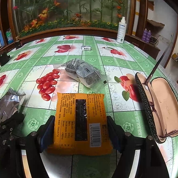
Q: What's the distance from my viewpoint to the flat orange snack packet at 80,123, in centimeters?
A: 9.8 centimeters
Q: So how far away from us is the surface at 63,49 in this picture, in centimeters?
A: 29.2 centimeters
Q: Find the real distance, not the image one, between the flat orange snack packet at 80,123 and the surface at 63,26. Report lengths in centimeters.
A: 127.0 centimeters
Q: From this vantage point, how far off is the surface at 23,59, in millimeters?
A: 246 millimeters
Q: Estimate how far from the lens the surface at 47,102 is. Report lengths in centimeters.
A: 13.3 centimeters
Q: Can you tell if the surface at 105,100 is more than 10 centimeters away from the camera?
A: yes
